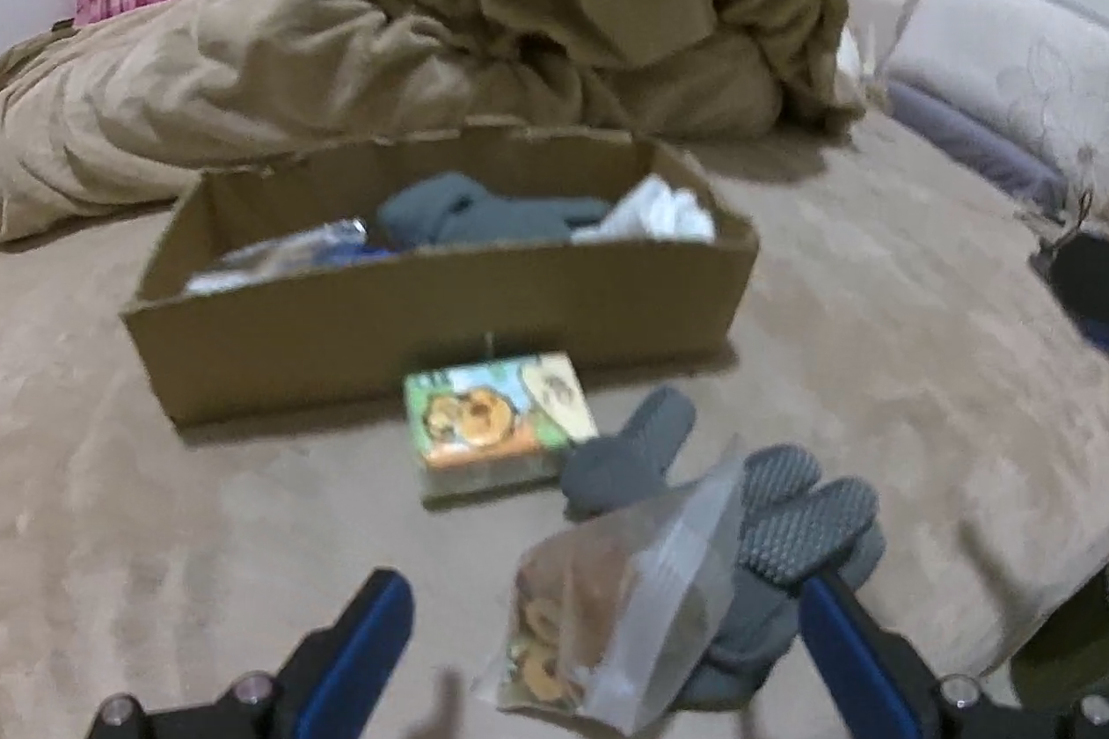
the small printed box at pixel <491, 425> real width: 0.062 m
the tan bedspread at pixel <682, 0> ↔ the small printed box at pixel <491, 425> distance: 0.383 m
the small printed box at pixel <491, 425> vs the tan bedspread at pixel <682, 0> closest: the small printed box
